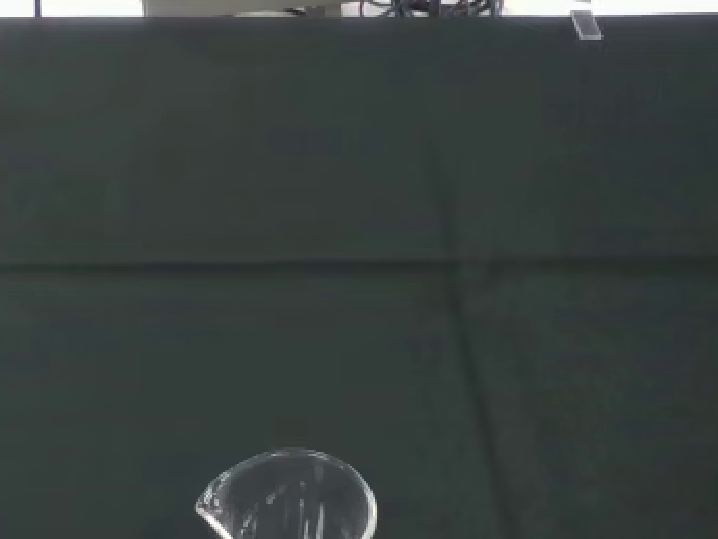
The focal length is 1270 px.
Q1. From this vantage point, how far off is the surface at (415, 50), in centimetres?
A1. 103.6 centimetres or so.

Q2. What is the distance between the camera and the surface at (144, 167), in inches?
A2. 34.8 inches.

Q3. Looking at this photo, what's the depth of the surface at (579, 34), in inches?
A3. 42.3 inches from the camera.

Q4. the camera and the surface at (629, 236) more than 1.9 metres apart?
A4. no

